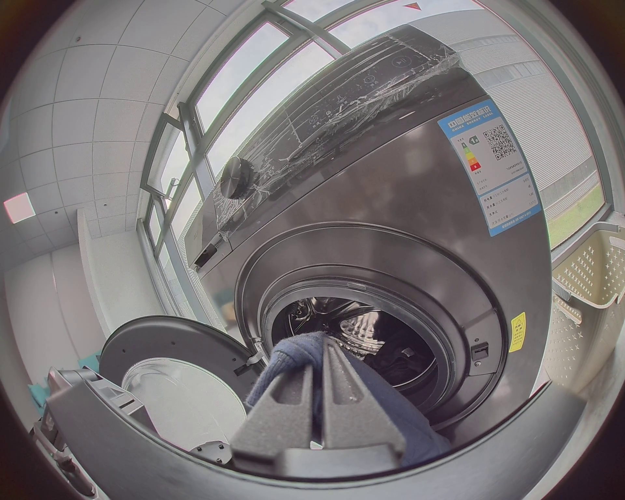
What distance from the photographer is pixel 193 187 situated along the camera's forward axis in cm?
156.1

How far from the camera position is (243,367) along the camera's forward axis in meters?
0.286

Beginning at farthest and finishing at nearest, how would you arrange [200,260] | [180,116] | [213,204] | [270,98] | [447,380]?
[180,116] > [270,98] > [200,260] > [213,204] > [447,380]

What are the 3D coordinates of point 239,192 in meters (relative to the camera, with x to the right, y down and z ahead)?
(-0.101, -0.078, 0.213)

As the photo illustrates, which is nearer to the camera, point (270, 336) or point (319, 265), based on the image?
point (319, 265)

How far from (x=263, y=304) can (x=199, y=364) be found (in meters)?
0.198

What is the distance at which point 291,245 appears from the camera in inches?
8.43

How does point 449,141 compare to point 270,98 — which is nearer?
point 449,141

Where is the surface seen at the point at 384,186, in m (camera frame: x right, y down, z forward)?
(0.065, -0.057, 0.142)

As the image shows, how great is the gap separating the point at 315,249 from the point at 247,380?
315mm

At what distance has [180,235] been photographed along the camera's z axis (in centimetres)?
201.4

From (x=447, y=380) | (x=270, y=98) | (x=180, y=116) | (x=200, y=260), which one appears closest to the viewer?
(x=447, y=380)

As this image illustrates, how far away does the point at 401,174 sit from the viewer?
0.132m

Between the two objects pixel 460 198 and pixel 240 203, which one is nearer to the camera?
pixel 460 198

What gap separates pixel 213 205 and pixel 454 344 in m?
0.412

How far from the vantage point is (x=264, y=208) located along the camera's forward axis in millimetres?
208

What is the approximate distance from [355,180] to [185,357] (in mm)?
421

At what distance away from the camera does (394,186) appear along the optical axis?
0.138 m

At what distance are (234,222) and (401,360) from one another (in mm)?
410

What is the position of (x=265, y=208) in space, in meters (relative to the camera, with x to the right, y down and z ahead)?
(-0.061, -0.052, 0.208)

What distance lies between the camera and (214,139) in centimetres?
127.8

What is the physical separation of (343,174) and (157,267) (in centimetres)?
403.1

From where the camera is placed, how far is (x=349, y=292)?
0.189 m
